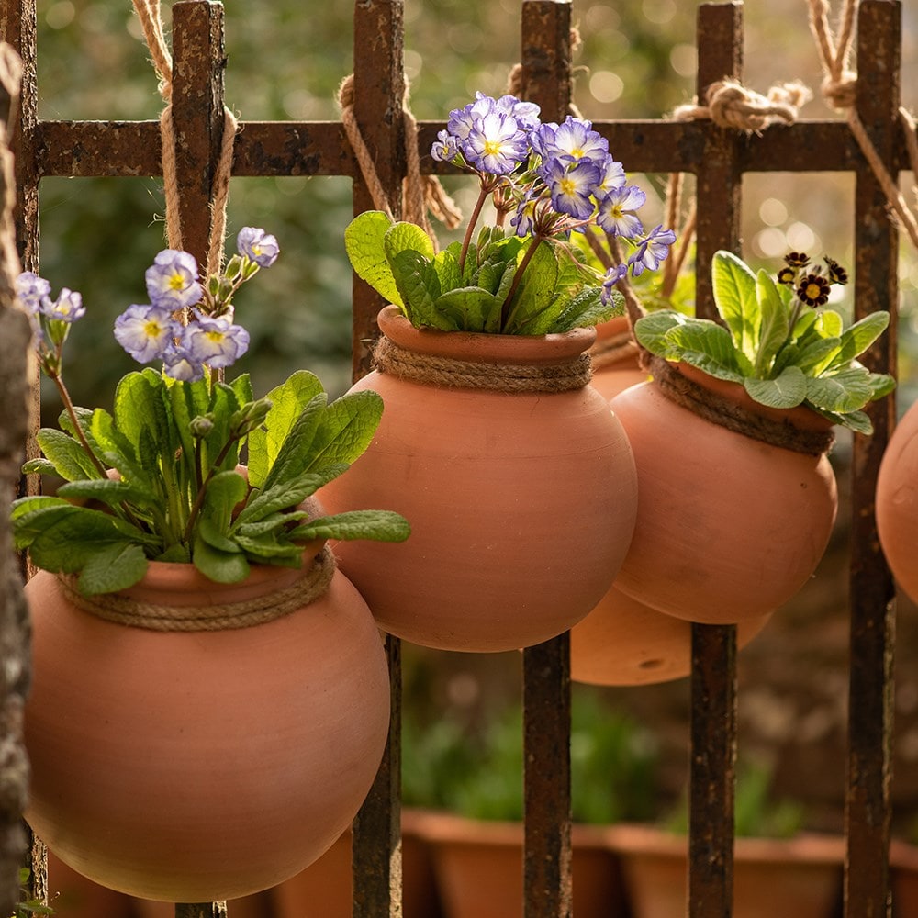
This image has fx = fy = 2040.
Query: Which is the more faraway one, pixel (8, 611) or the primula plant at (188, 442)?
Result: the primula plant at (188, 442)
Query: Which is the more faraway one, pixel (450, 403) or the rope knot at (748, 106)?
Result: the rope knot at (748, 106)
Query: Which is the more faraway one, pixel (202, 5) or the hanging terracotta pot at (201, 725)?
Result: pixel (202, 5)
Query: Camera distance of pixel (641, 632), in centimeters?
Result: 124.7 cm
